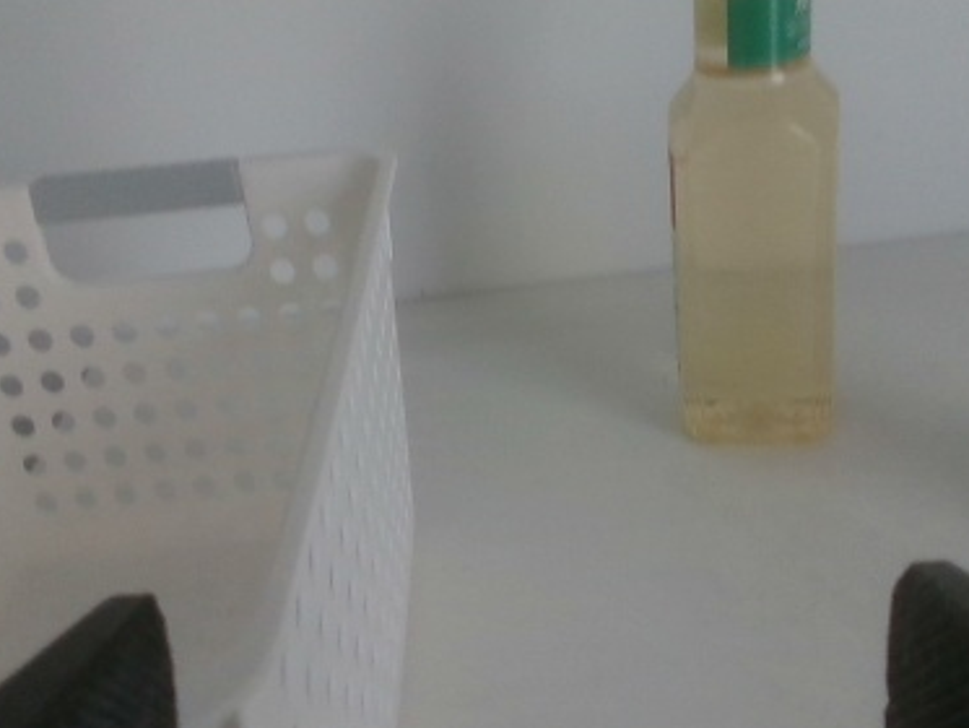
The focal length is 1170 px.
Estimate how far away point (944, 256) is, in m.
0.613
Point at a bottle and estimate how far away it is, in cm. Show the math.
Position in the image: (754, 105)
Opposite edges: (671, 169), (835, 169)
Span in pixels = 835 − 671 = 164 px
Actual span ≈ 5.6 cm
Depth = focal length × actual span ÷ span in pixels = 1170 × 5.6 ÷ 164 = 40.0 cm
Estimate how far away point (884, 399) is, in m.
0.489
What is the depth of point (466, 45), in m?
0.579
